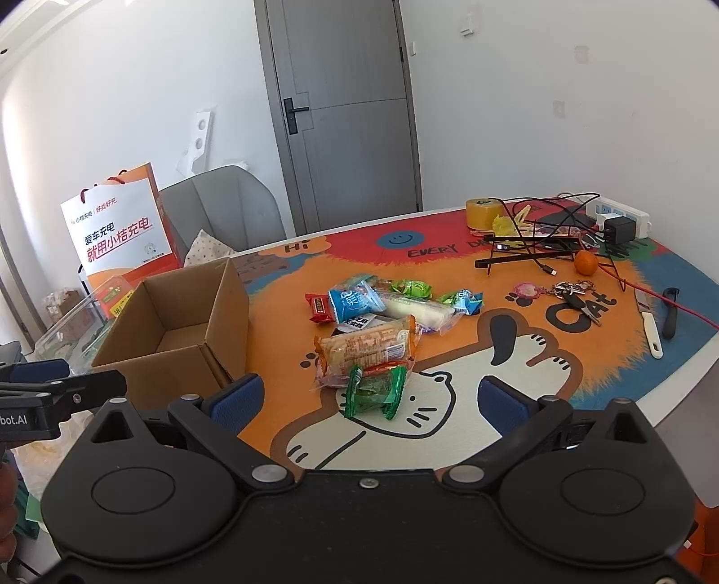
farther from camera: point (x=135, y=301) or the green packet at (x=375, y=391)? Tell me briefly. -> Probably point (x=135, y=301).
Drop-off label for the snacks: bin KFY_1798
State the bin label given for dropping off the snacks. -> KFY_1798
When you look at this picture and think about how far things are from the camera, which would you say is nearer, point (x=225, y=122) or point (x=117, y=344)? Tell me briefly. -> Point (x=117, y=344).
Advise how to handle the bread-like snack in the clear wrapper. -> Grip it gently around the middle so that it doesn't get crushed.
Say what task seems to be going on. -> Possibly packing snacks into a box
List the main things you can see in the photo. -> A painted table holds an open cardboard box, wrapped snacks, a roll of tape, keys, cables and a knife, with a chair and a door behind.
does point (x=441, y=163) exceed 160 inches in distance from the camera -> No.
